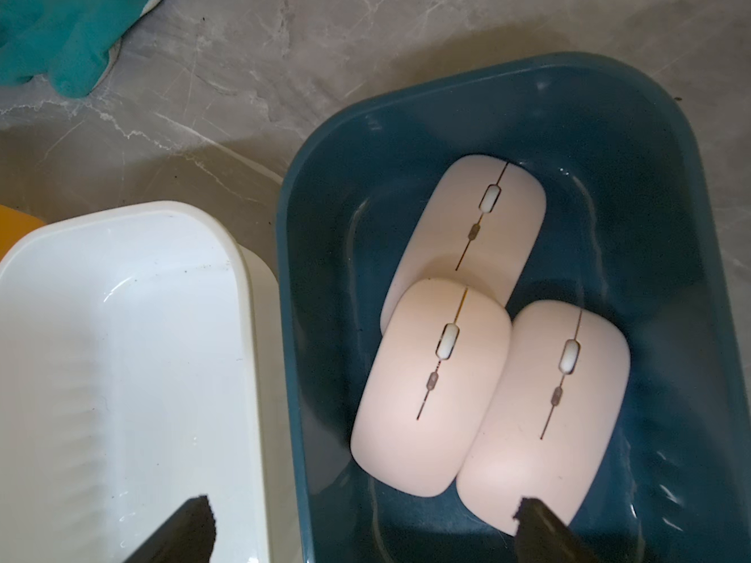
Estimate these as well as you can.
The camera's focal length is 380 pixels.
Compute the distance along the gripper's forward axis from the finger tips to the teal box at (682, 311). Give it in cm. Reply in plain English.
Estimated 6.9 cm.
State the lateral offset of the teal box at (682, 311) with respect to the gripper tips. Give it in cm. Reply in plain English.
It comes to 12.6 cm right.
vertical distance from gripper axis to the teal box at (682, 311) (end-effector frame) (cm)? Reply in plain English.
The teal box at (682, 311) is 1.8 cm up.
